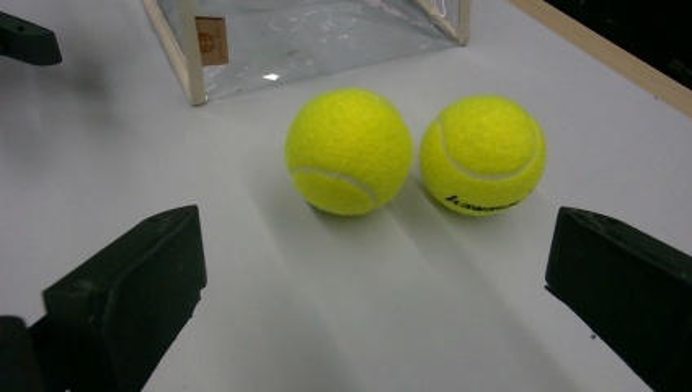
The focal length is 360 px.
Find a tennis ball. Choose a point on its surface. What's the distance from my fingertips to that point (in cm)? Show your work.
Where the fingertips would meet: at (373, 216), depth ≈ 11.2 cm
Tennis ball: at (350, 142), depth ≈ 16.0 cm
Ahead = object depth − fingertip depth = 16.0 − 11.2 = 4.8 cm
Right of the fingertips ≈ -0.7 cm
Down from the fingertips ≈ -3.0 cm
Total distance = √(ahead² + right² + down²) = √(4.8² + (-0.7)² + (-3.0)²) = 5.7 cm
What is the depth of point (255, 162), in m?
0.223
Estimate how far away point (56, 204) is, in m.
0.191
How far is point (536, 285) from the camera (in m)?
0.193
